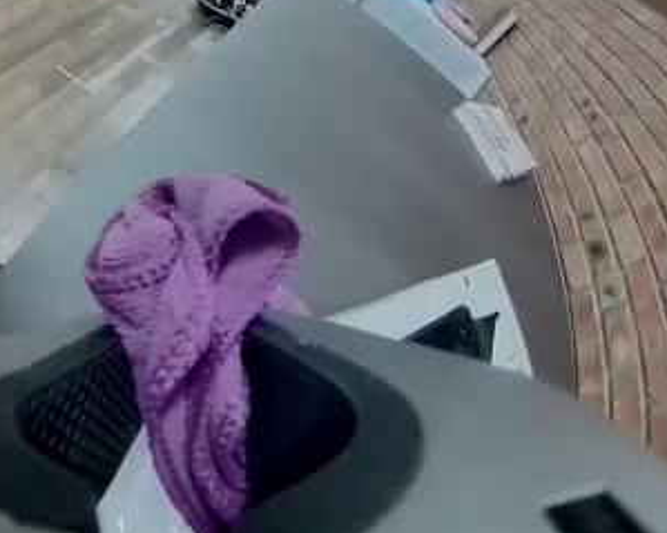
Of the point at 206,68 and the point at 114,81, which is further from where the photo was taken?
the point at 114,81

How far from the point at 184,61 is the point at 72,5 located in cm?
62.1

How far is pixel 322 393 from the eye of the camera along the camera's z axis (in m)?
0.082

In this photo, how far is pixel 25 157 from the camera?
27.02 inches

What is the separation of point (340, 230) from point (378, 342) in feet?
0.816

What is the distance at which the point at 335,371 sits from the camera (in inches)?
3.22

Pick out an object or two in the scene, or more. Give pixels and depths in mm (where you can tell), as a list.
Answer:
- stove (456, 335): 251 mm
- cloth (192, 275)
- paper booklet (496, 137): 708 mm

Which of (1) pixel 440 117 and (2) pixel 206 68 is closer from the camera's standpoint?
(2) pixel 206 68

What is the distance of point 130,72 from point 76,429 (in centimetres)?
141.8

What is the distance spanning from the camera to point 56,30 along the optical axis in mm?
798

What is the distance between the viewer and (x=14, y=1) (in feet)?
2.168

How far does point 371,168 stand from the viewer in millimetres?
411

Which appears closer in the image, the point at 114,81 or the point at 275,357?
the point at 275,357

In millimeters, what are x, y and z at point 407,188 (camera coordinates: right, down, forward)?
(96, -94, 449)

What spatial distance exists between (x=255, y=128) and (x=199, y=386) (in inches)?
11.10

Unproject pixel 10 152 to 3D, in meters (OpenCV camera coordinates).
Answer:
(-0.939, -0.276, 0.651)

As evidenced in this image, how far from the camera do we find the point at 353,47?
527 millimetres

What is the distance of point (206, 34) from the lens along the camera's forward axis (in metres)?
1.367
